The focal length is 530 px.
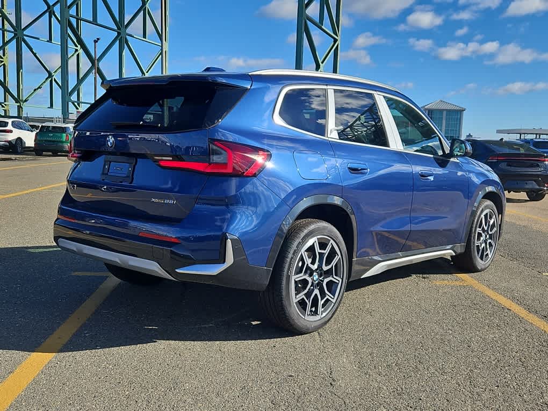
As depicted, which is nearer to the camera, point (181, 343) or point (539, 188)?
point (181, 343)

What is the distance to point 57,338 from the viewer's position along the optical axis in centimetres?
342

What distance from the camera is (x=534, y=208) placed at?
11906mm

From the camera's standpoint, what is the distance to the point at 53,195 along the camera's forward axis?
34.1ft

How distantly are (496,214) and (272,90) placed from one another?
3318 millimetres

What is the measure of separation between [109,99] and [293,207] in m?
1.58

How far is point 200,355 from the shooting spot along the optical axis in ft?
10.6

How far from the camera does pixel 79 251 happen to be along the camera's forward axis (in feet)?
12.0

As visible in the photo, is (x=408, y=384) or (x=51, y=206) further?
(x=51, y=206)

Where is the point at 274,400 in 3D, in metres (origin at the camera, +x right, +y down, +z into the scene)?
(0.00, 0.99, 2.71)

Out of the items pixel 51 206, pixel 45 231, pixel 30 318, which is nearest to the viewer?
pixel 30 318

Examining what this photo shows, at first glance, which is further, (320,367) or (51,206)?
(51,206)

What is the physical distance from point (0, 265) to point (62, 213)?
5.63ft

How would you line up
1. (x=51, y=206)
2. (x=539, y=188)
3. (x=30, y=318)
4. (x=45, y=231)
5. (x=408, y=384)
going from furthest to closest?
1. (x=539, y=188)
2. (x=51, y=206)
3. (x=45, y=231)
4. (x=30, y=318)
5. (x=408, y=384)

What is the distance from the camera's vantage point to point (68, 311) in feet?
12.9

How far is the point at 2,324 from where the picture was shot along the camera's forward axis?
362 centimetres

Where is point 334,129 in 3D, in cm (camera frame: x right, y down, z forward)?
(44, -55, 386)

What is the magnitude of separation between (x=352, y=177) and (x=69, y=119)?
108 feet

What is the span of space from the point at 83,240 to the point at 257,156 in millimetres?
1351

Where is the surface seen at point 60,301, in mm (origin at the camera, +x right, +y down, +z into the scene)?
(-1646, 743, 4129)

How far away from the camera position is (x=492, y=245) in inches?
226

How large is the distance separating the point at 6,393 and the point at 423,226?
3323 mm

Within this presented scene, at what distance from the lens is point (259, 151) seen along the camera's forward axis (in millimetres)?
3246
